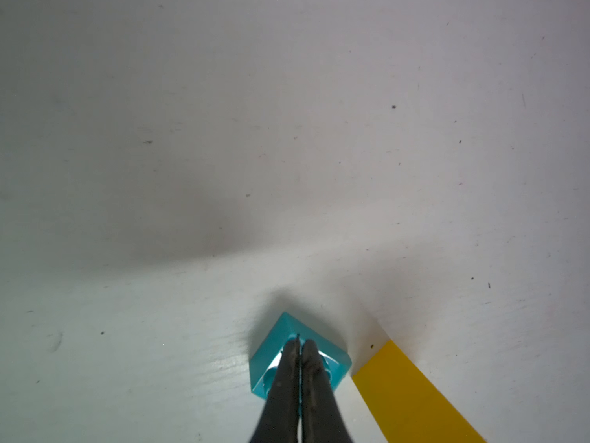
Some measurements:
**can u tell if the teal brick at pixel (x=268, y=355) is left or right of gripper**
left

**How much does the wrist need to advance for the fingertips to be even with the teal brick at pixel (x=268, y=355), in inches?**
0.9

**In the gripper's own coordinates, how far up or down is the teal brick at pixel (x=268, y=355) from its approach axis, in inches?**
down by 1.3

